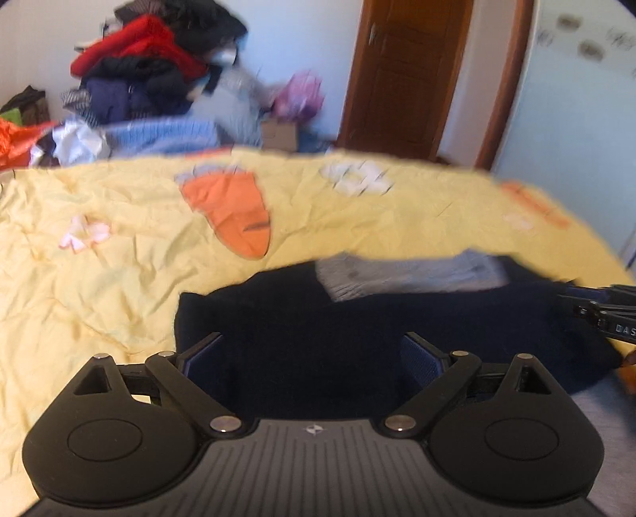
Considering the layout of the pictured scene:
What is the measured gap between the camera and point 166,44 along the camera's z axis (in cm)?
93.2

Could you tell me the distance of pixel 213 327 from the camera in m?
0.18

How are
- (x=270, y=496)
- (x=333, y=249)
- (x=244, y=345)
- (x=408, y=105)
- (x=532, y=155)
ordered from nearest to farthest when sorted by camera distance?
(x=270, y=496), (x=244, y=345), (x=333, y=249), (x=532, y=155), (x=408, y=105)

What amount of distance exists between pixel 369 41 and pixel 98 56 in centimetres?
162.0

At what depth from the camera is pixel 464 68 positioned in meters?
1.70

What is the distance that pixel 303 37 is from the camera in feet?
4.99

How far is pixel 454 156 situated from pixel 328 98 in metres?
1.07

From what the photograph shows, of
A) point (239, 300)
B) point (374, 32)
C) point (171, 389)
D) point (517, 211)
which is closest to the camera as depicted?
point (171, 389)

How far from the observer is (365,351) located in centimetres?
18.2

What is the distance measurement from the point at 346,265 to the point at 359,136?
78.96 inches

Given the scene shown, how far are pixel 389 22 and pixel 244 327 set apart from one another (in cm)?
218.4

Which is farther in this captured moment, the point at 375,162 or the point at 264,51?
the point at 264,51

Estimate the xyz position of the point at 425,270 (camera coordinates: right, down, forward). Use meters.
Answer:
(0.108, 0.003, 0.273)

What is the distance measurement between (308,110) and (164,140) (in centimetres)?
133.2

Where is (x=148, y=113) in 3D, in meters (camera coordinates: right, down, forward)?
(-0.705, -0.662, 1.039)

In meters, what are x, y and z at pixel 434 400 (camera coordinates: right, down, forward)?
(0.031, 0.034, 0.066)

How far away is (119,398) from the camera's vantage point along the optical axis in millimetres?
62

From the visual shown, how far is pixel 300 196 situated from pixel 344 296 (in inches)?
6.22

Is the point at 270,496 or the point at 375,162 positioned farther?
the point at 375,162

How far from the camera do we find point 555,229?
41.0 centimetres

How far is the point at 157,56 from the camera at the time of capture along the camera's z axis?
92.9cm

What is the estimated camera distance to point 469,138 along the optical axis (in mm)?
1874

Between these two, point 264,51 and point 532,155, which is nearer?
point 532,155
